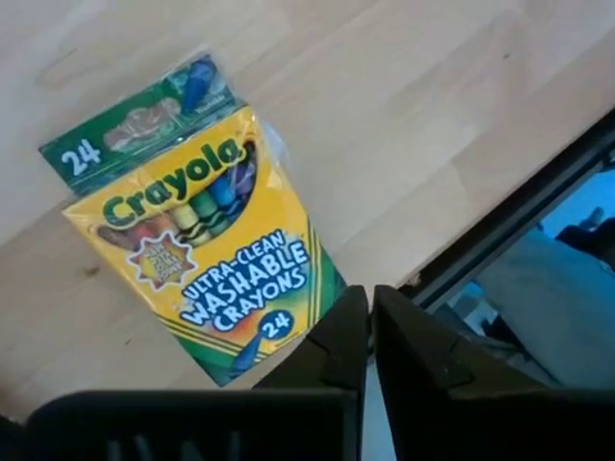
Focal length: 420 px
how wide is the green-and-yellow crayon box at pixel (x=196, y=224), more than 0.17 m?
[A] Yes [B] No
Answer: B
